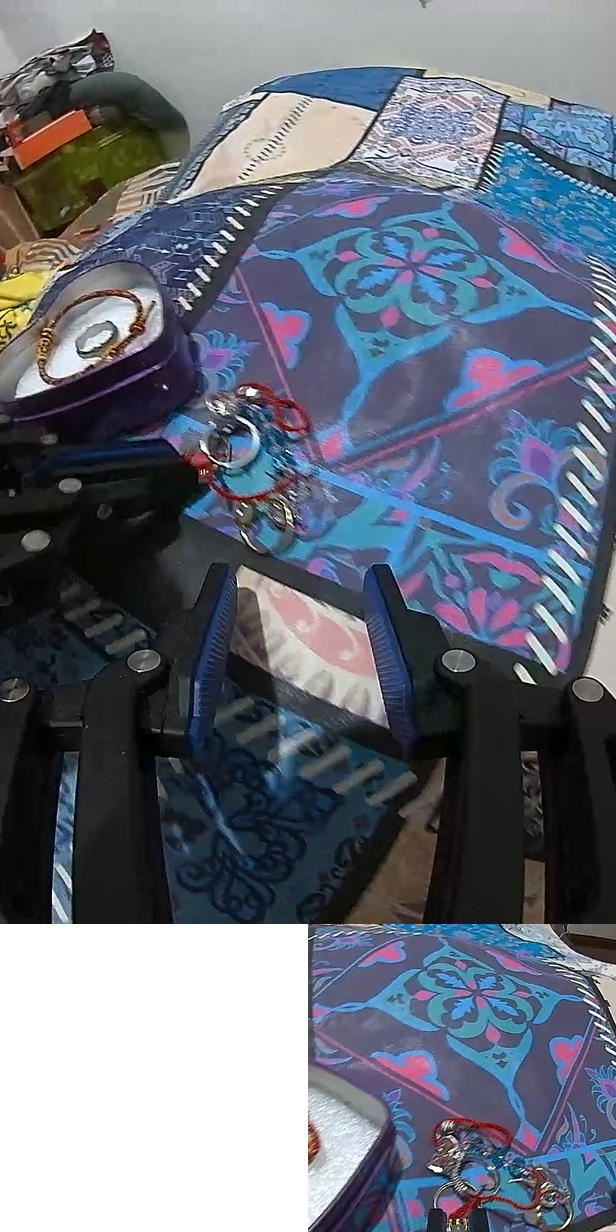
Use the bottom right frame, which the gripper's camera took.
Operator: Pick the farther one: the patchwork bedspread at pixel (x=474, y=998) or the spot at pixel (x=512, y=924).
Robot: The spot at pixel (x=512, y=924) lies farther out.
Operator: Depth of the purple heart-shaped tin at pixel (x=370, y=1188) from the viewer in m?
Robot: About 0.101 metres from the camera.
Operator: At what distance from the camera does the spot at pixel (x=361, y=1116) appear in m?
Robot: Somewhere near 0.116 metres.
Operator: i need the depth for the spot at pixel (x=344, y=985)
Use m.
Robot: The depth is 0.186 metres.
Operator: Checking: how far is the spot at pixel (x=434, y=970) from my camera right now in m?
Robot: Approximately 0.206 metres.
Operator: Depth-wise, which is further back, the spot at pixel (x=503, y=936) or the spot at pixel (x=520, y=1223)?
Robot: The spot at pixel (x=503, y=936) is the farther one.
